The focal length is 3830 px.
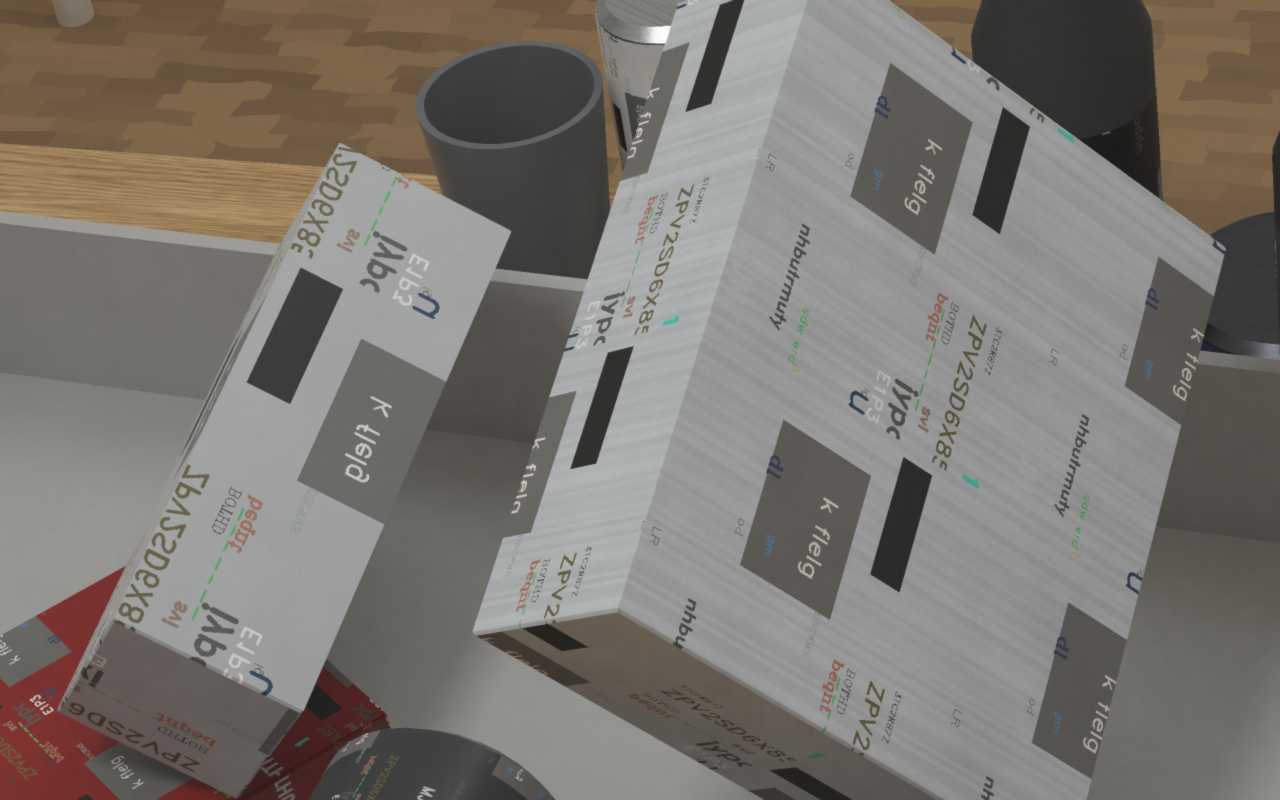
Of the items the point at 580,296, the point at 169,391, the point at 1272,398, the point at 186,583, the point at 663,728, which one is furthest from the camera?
the point at 169,391

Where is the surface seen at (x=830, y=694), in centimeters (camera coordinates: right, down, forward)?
(5.0, 7.8, 101.3)

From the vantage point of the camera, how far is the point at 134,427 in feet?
4.579

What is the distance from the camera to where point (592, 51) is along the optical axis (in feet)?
9.089

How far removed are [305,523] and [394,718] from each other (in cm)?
11.0

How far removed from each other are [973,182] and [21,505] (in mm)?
442

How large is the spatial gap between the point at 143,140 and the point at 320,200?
5.114ft

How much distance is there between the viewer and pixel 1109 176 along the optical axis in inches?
43.69

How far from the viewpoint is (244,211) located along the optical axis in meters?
1.499

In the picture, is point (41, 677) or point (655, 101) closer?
point (655, 101)

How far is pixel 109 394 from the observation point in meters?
1.413

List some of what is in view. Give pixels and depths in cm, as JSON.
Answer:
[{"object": "box", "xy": [287, 476], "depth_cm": 117.5}]

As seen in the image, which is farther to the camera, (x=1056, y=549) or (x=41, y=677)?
(x=41, y=677)

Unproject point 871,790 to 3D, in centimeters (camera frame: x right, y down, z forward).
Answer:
(6.3, 10.6, 104.1)

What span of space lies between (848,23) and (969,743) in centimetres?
20.0

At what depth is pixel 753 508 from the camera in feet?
3.299

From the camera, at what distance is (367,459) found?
3.899 feet

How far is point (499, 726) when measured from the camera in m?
1.245
